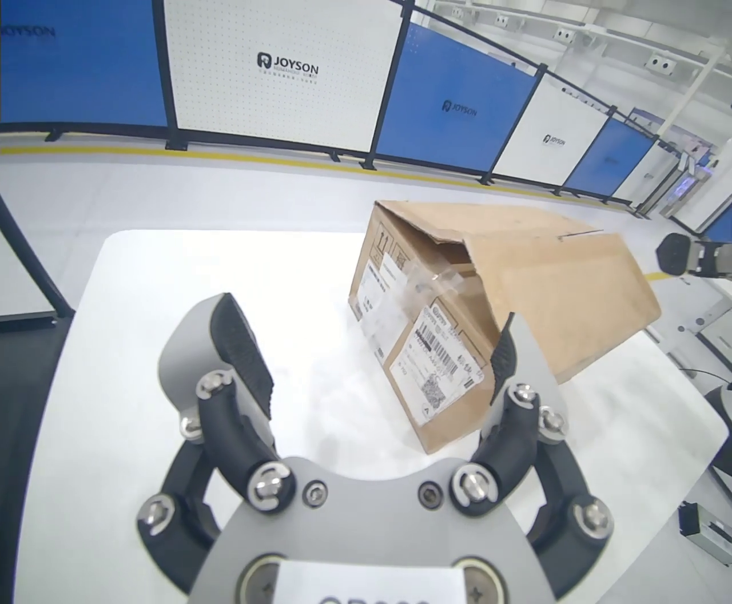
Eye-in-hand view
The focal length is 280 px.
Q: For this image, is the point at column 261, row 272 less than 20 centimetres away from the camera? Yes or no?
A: No.
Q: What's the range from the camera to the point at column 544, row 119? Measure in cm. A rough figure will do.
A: Approximately 277 centimetres.
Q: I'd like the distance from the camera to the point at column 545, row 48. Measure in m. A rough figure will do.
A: Its depth is about 3.84 metres.
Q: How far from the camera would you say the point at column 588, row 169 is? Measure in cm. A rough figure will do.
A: Around 351 centimetres.
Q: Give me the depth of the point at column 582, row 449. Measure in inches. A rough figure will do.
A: I'd say 14 inches.
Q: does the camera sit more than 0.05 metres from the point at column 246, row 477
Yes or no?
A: Yes.
